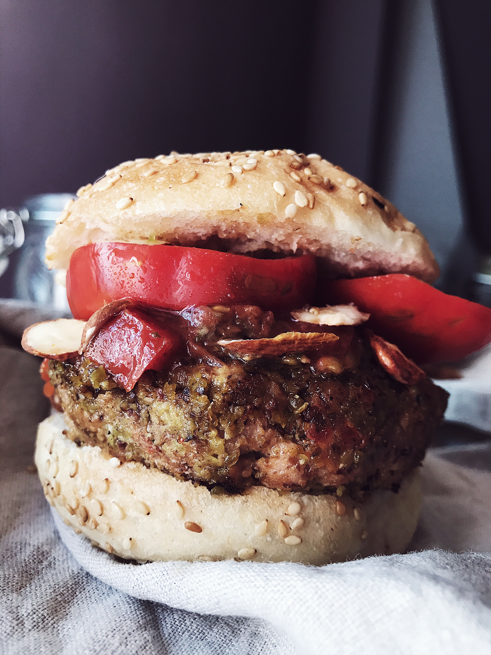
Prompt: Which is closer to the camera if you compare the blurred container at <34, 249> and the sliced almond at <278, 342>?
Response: sliced almond

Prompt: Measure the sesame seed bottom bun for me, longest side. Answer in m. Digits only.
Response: 0.07

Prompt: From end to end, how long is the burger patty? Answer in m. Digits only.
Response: 0.08

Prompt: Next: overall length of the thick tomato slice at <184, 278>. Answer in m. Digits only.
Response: 0.05

